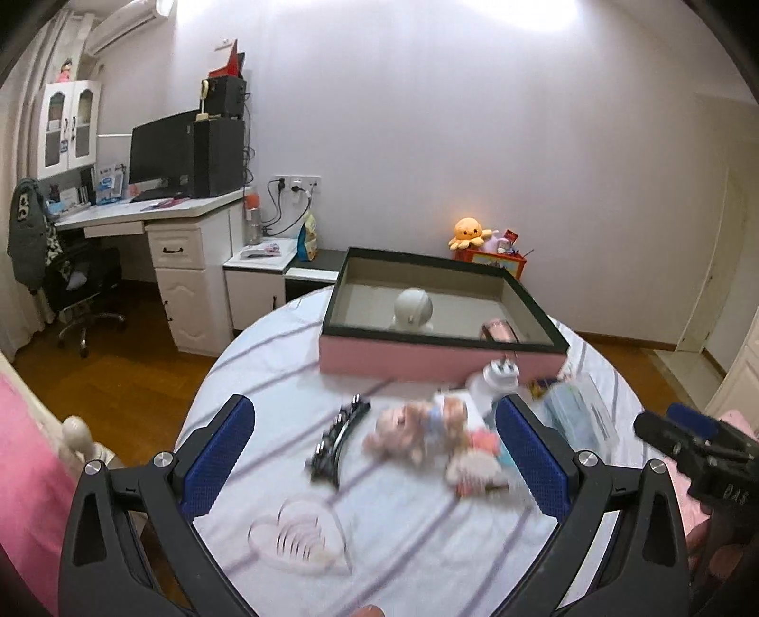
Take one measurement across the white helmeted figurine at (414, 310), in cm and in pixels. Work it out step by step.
Physical size ~ 4.3 cm
Edge pixels: (394, 309), (432, 311)
Size in pixels = sqrt((432 - 394)**2 + (311 - 309)**2) = 38 px
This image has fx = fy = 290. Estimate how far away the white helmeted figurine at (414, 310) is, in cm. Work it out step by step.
Depth = focal length * physical size / size in pixels = 290 * 4.3 / 38 = 32.8 cm
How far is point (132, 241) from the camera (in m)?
1.510
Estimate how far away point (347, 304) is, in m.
0.419
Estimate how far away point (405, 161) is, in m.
1.306
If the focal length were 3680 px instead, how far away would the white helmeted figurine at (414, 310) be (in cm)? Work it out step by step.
Depth = focal length * physical size / size in pixels = 3680 * 4.3 / 38 = 416.4 cm
